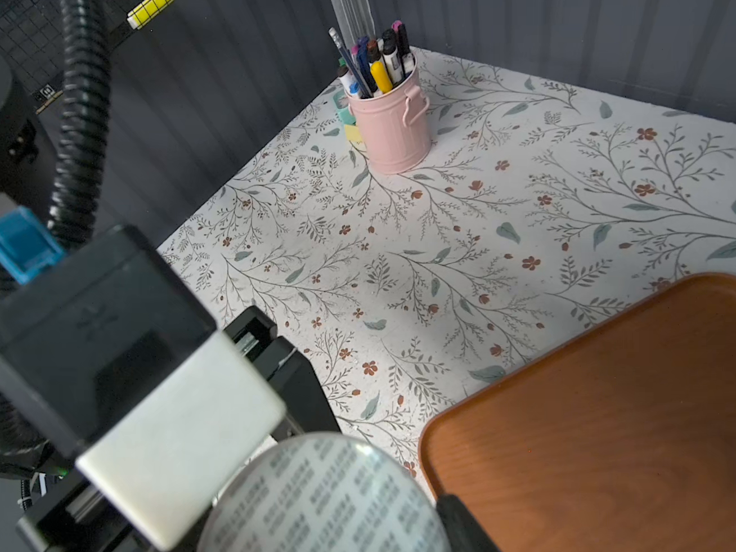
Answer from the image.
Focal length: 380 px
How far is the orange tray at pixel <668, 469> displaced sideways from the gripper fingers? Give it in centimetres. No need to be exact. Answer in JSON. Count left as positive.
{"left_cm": -25}

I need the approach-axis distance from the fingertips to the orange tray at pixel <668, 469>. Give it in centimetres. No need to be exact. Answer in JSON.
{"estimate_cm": 14}

